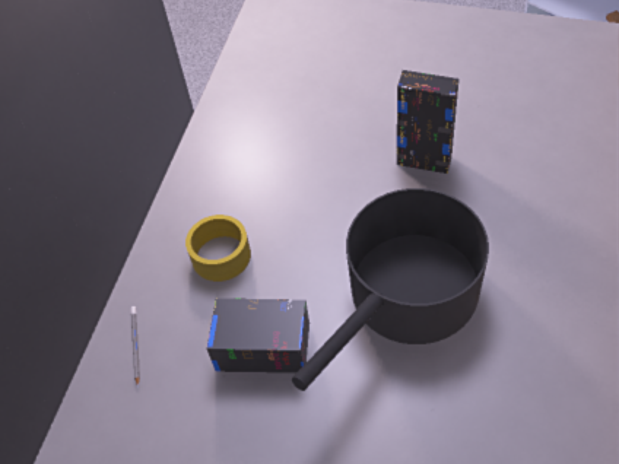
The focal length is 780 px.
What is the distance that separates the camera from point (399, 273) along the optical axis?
1.187m

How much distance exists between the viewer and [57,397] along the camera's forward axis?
157.9cm

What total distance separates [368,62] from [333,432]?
72.8 cm

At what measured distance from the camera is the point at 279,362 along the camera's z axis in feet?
3.567

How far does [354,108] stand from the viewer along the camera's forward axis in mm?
1405

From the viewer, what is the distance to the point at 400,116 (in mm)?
1220

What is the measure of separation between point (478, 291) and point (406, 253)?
15.9 cm

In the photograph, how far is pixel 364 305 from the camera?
1.027m

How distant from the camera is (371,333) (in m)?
1.136

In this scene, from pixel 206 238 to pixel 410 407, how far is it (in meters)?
0.419

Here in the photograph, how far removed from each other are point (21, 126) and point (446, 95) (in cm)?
68.8

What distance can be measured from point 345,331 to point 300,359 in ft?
0.356

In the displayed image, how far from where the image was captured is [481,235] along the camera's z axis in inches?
43.47

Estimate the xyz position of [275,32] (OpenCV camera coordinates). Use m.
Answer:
(-0.066, -0.391, 1.542)

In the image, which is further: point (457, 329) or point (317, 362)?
point (457, 329)

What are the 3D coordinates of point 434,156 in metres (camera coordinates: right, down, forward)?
(0.206, -0.124, 1.273)

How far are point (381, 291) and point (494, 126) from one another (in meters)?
0.395

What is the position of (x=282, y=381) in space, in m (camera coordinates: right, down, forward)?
(-0.036, 0.208, 1.106)

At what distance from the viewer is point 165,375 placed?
1128 millimetres
